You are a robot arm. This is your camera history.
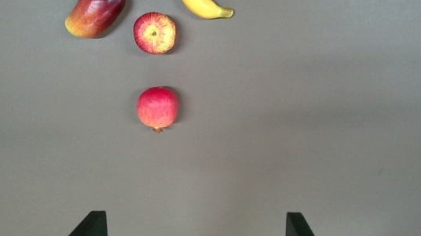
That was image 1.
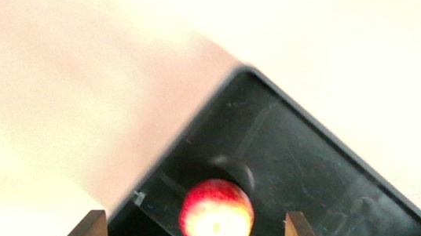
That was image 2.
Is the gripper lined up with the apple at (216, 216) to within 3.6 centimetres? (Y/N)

N

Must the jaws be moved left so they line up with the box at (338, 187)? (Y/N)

N

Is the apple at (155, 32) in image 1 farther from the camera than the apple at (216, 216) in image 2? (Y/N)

Y

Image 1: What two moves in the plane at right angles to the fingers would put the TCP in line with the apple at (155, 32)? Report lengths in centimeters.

9.4 centimetres left, 16.9 centimetres up

